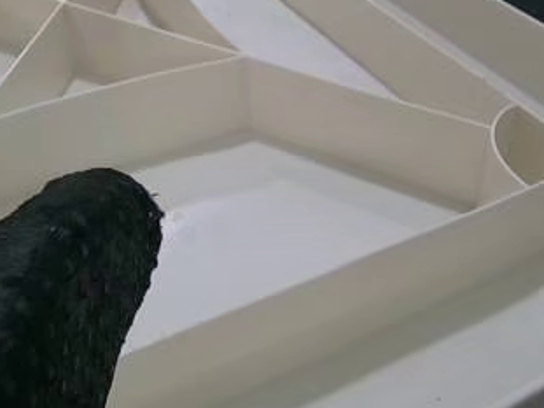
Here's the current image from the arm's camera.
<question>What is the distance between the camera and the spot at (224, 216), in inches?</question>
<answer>8.9</answer>
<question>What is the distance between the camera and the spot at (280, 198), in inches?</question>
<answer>9.2</answer>
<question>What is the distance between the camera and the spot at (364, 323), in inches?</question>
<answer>7.3</answer>
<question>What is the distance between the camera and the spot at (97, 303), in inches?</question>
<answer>3.2</answer>
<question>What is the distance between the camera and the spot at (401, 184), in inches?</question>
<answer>9.3</answer>
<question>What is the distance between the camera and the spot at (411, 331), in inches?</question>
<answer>7.3</answer>
